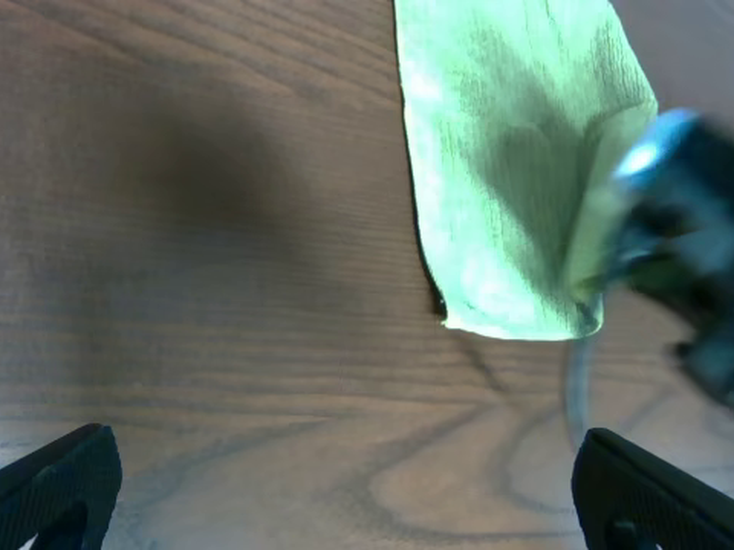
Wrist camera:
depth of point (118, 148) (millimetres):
227
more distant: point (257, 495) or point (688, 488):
point (257, 495)
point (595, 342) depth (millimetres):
368
